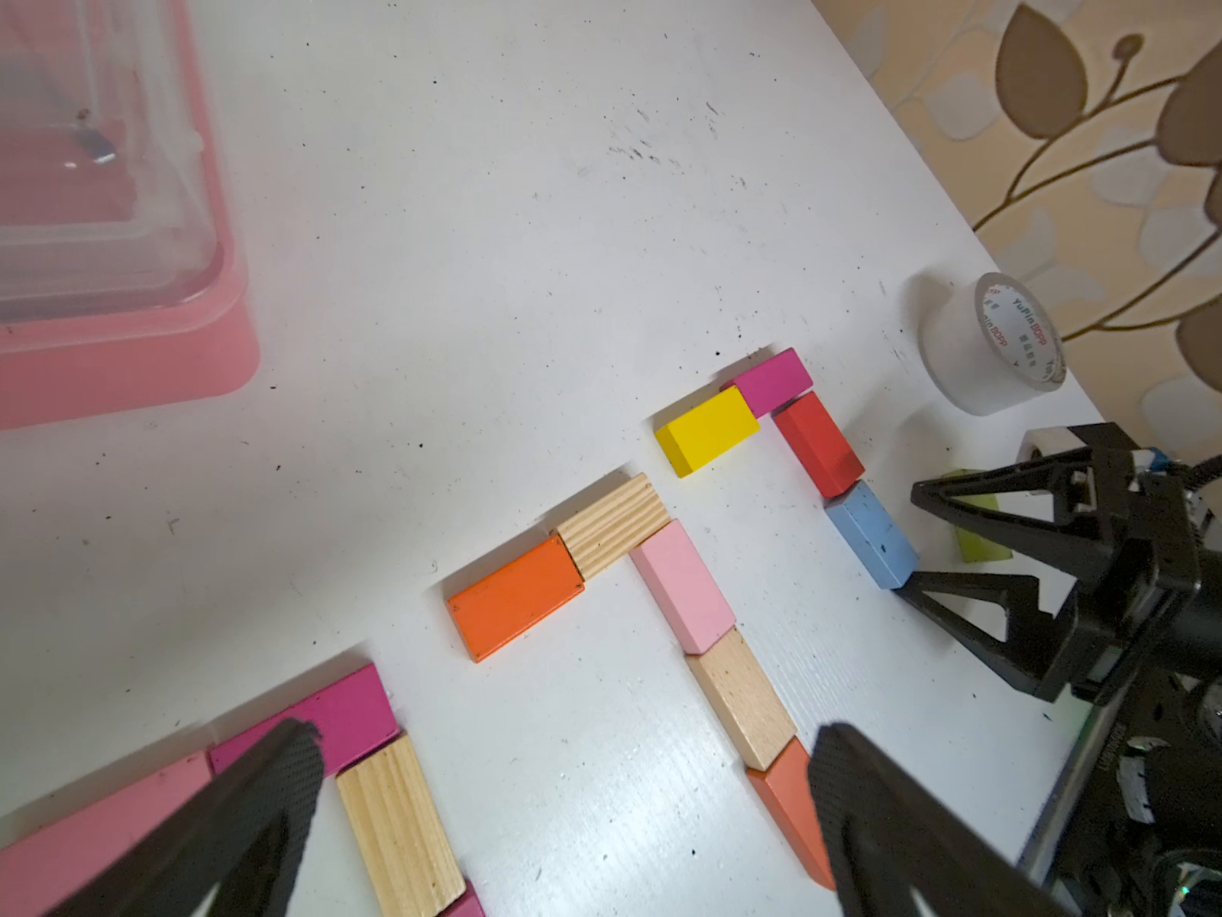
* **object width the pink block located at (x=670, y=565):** 32 mm.
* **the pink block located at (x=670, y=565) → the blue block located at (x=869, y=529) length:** 147 mm.
